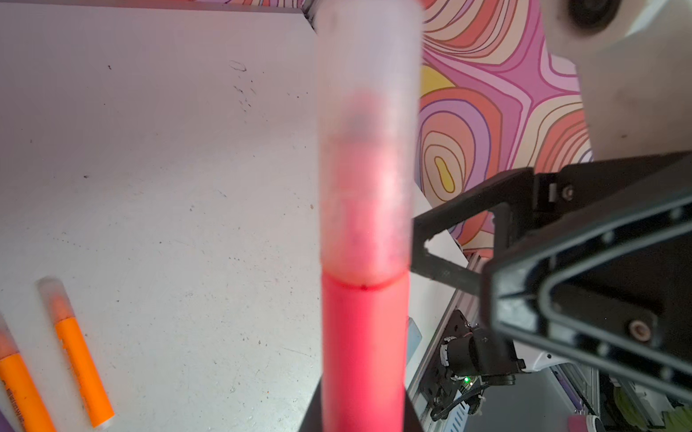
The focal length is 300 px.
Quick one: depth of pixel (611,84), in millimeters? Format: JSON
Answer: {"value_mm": 109}
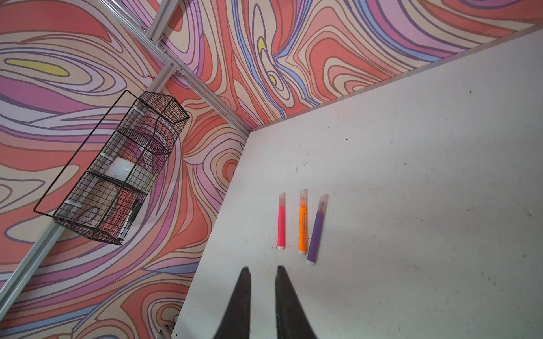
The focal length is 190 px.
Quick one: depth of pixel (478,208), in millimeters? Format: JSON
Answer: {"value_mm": 258}
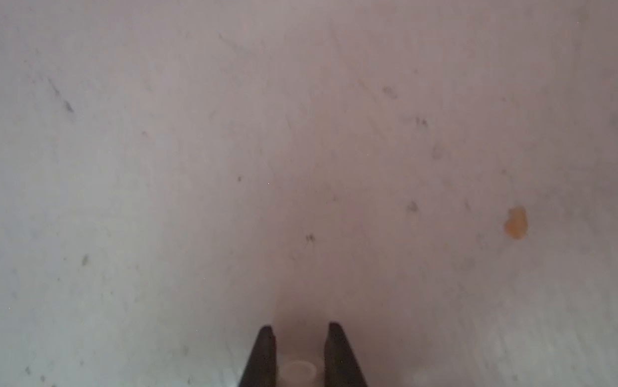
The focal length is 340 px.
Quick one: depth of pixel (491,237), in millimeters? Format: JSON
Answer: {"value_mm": 94}
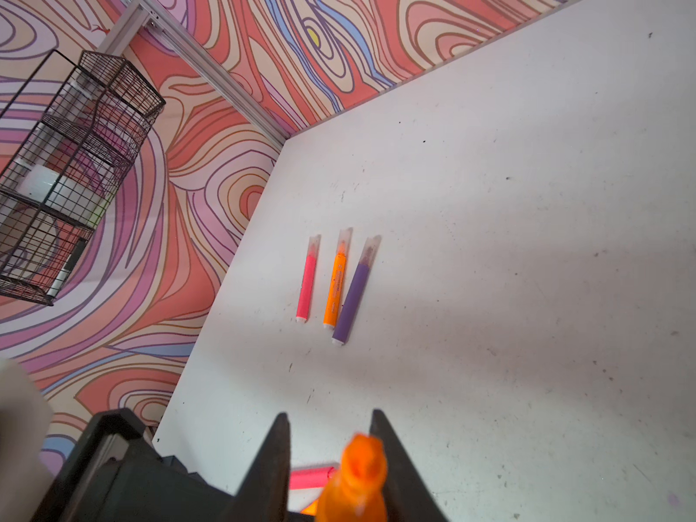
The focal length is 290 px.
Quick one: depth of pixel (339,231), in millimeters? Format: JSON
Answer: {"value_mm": 452}
